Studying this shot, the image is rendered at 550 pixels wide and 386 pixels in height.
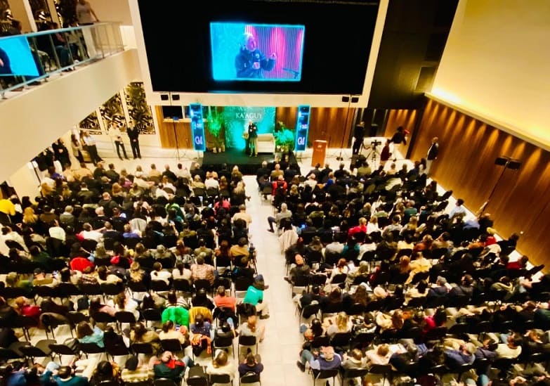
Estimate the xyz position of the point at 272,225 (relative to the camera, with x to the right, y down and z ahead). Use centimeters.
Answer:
(-8, 97, 931)

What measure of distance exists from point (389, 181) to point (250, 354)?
776 centimetres

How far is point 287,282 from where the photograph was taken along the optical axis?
7.57 m

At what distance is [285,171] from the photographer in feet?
35.7

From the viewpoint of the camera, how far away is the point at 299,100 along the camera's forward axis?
42.6 ft

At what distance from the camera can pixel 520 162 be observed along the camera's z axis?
900 centimetres

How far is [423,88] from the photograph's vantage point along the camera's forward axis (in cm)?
1338

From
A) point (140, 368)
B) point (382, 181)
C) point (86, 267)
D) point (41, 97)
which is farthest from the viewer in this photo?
point (382, 181)

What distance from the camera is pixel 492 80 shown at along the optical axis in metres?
10.4

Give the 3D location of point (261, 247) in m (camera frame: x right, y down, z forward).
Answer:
(-0.38, 1.54, 8.73)

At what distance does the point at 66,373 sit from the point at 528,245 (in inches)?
446

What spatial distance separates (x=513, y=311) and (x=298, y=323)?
411 cm

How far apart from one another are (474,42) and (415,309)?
411 inches

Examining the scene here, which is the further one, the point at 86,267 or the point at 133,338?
the point at 86,267

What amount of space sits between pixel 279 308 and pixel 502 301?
4.78m

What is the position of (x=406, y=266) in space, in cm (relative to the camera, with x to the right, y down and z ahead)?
(288, 160, 680)

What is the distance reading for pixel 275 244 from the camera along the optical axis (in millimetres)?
8922

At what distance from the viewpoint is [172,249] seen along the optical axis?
7922 millimetres

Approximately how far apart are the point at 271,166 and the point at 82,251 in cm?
667

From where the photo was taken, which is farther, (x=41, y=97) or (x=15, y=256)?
(x=41, y=97)

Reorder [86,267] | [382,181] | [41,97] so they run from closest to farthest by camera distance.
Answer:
1. [86,267]
2. [41,97]
3. [382,181]

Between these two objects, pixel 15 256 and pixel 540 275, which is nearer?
pixel 15 256

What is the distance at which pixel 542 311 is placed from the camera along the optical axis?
5922mm
